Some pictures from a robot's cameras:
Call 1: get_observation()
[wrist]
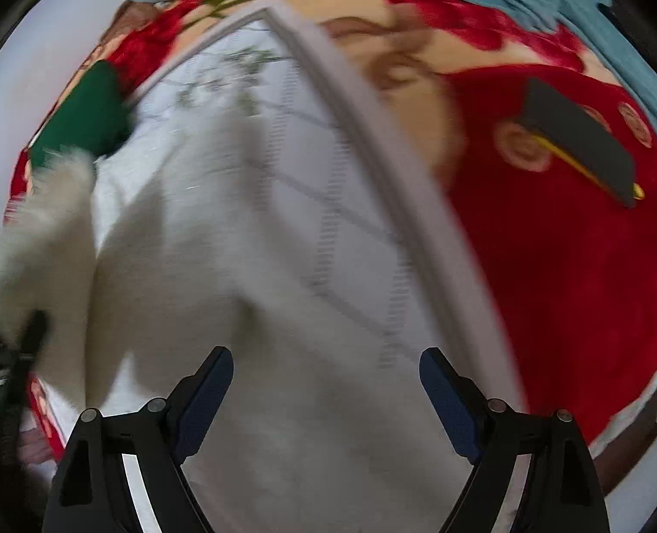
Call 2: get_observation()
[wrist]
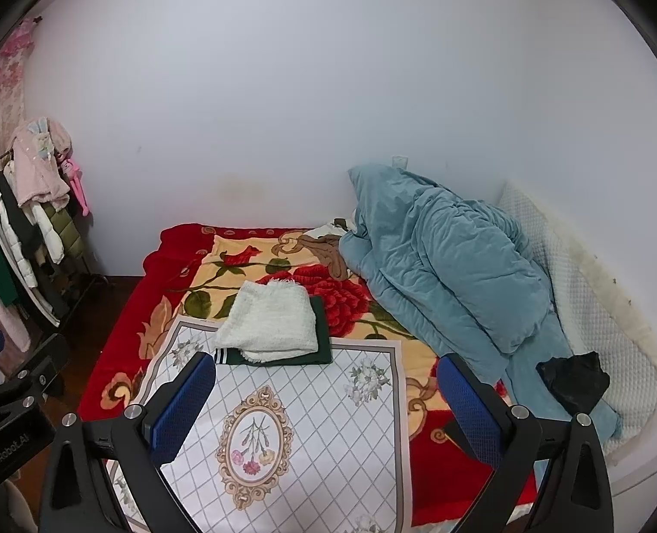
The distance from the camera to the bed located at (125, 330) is 31.4 inches.
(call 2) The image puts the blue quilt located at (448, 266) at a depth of 34.5 inches.
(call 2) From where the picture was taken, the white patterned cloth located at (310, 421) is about 26.3 inches away.
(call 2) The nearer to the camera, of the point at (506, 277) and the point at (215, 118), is the point at (506, 277).
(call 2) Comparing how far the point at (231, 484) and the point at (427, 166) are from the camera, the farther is the point at (427, 166).
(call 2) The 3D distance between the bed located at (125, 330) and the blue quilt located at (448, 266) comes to 48.5 inches.
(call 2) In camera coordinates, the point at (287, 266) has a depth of 47.2 inches.
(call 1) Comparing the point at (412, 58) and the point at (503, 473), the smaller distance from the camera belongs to the point at (503, 473).
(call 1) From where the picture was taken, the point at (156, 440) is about 1.9 inches away.
